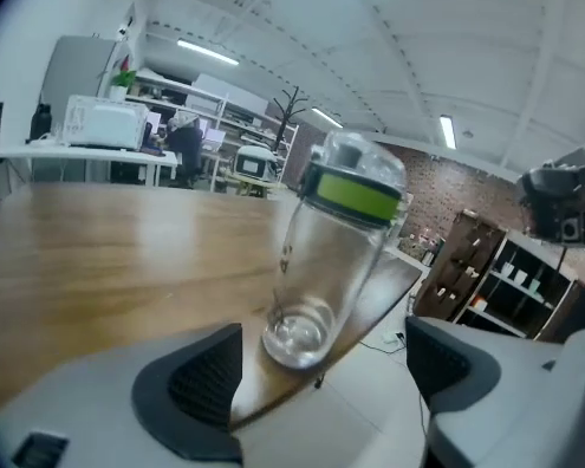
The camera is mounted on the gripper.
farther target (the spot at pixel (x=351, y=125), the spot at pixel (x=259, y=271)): the spot at pixel (x=351, y=125)
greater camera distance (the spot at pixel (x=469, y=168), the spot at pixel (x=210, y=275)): the spot at pixel (x=469, y=168)
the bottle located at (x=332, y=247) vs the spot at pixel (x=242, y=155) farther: the spot at pixel (x=242, y=155)
